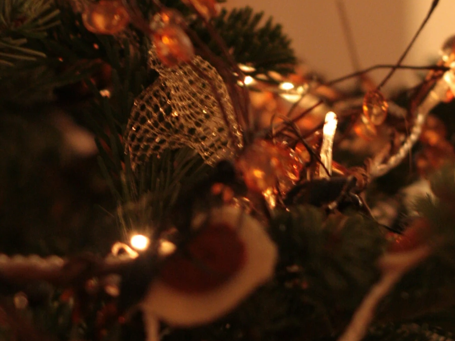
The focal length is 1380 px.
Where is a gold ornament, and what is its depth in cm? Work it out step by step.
Location: (184, 115)
Endpoints: (128, 125), (233, 107)
Span in pixels = √((233 − 128)² + (125 − 107)²) = 107 px
Physical span ≈ 4.9 cm
Distance = focal length × physical span ÷ span in pixels = 1380 × 4.9 ÷ 107 = 63.2 cm
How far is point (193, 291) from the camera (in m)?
0.493
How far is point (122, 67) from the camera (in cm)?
65.9
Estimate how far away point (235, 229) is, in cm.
49.4
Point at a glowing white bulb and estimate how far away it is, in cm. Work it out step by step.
Location: (328, 141)
Endpoints: (326, 172), (331, 111)
Span in pixels = √((331 − 326)² + (172 − 111)²) = 61 px
Physical span ≈ 2.8 cm
Distance = focal length × physical span ÷ span in pixels = 1380 × 2.8 ÷ 61 = 63.3 cm
